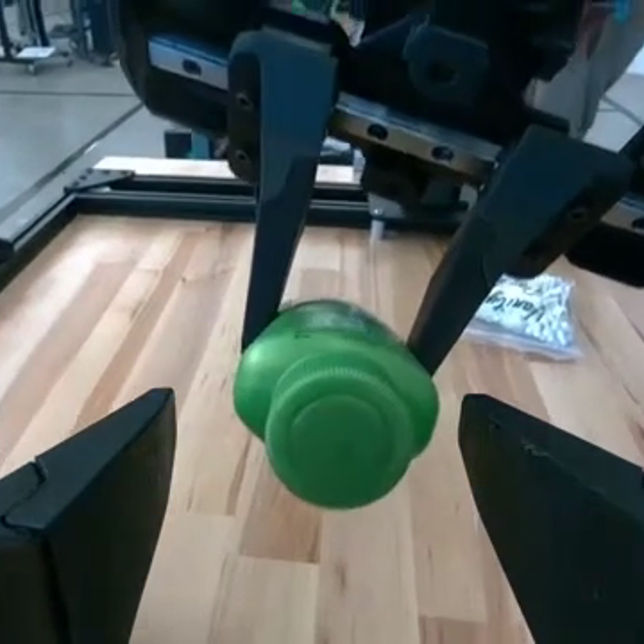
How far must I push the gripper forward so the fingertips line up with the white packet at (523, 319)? 29.7 cm
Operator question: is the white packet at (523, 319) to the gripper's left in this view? no
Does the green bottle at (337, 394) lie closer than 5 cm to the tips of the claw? yes
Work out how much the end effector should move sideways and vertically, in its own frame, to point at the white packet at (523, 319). 17.3 cm to the right, 8.1 cm down
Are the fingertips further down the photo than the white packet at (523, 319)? yes
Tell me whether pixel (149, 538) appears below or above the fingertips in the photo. below
